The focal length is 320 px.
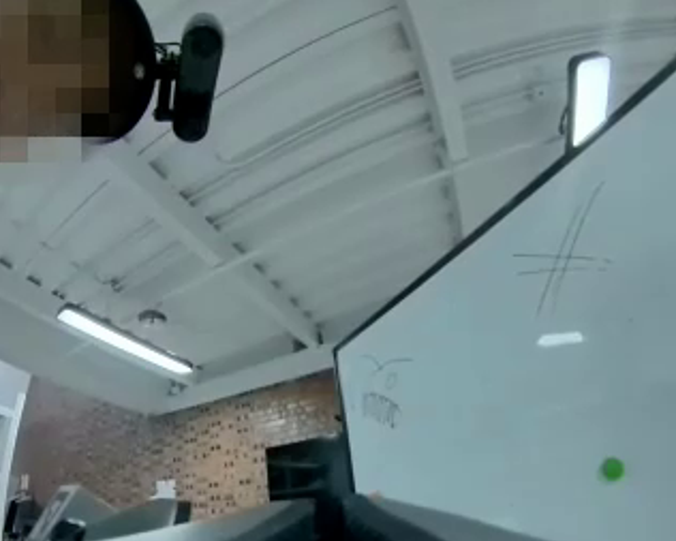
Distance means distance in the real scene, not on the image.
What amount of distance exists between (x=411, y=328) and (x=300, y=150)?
1353 millimetres

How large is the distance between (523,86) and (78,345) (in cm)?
386.4

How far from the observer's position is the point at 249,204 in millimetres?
1945

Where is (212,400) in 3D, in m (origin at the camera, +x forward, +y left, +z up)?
(3.127, 1.349, -1.361)

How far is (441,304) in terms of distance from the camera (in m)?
0.63

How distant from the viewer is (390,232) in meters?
2.27

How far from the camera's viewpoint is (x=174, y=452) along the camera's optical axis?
9.832 ft

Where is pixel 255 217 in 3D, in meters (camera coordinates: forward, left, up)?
(2.028, 0.514, 0.344)

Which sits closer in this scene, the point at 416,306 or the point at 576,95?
the point at 416,306

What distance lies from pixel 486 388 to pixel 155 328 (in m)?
2.96

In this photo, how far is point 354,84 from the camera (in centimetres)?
150.2

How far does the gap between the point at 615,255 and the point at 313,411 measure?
2.62 m

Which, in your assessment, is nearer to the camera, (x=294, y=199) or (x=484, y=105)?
(x=484, y=105)

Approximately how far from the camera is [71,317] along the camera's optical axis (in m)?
1.77

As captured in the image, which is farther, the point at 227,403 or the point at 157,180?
the point at 227,403

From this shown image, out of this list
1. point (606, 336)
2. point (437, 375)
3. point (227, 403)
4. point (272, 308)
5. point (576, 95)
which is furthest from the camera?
point (227, 403)

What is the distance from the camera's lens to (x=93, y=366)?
2855 mm

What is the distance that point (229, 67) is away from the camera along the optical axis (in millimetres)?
1362

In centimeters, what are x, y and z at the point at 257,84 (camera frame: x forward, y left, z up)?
(144.4, 36.6, 88.2)

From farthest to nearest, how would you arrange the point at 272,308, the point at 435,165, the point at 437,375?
the point at 272,308 → the point at 435,165 → the point at 437,375

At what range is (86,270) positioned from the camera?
204.6 cm

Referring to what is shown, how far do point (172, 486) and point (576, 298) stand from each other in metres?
3.89

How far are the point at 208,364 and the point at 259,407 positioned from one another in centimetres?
94.5
